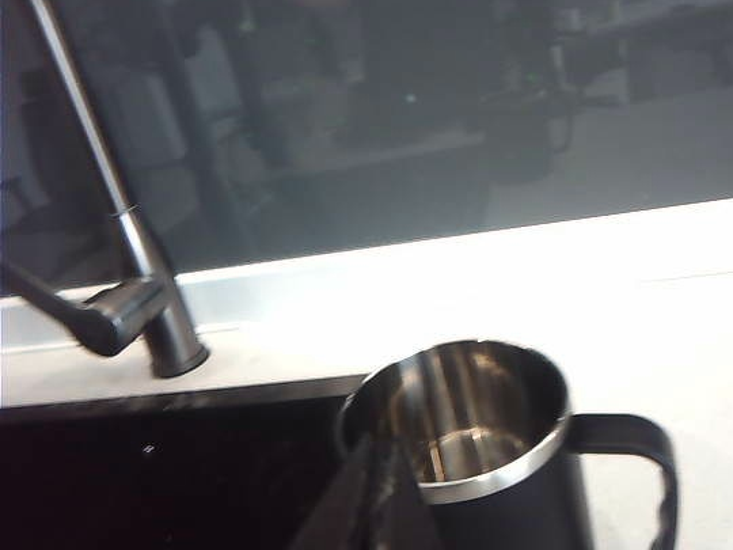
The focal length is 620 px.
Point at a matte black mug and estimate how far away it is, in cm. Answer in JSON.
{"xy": [478, 410], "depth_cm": 26.0}
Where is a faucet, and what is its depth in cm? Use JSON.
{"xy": [145, 304], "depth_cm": 48.1}
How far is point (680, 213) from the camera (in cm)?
48.8
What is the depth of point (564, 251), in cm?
50.6
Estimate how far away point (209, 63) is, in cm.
50.5
